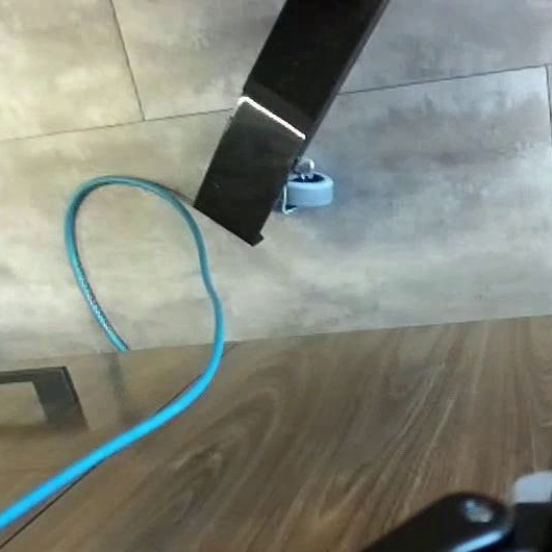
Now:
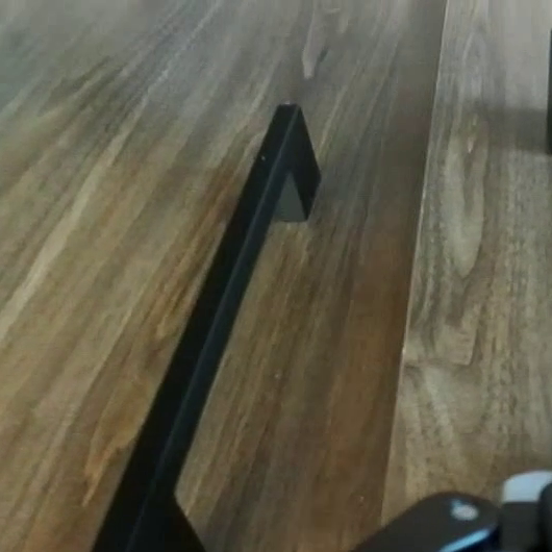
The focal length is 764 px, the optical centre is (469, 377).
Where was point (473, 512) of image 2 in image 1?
on the gripper
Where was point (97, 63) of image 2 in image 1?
[358, 465]
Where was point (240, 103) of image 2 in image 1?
hidden
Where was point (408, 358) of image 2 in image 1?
out of view
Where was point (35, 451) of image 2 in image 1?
out of view
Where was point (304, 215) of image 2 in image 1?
out of view
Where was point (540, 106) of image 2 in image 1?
out of view
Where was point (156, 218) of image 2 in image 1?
out of view
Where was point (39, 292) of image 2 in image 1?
out of view
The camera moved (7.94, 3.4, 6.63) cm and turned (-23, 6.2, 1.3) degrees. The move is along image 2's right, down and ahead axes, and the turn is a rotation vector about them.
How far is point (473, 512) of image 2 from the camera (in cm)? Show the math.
Match in image 1: it moves with the camera, so can't triangulate
Depth: about 11.9 cm
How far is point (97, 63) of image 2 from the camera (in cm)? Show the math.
Match in image 1: (358, 465)
Lens distortion: small
With the camera's turn undone = (358, 465) rotated by (23, -6.2, -1.3) degrees = (264, 154)
Parallax in x = 264 - 97 = 167 px
Pixels from centre = 264 - 469 = -205 px
Depth = (focal length * move right - pixels from centre * move ahead) / parallax = (764 * 7.94 - (-205) * 6.63) / 167 = (6066.16 - (-1359.15)) / 167 = 7425.31 / 167 = 44.5 cm
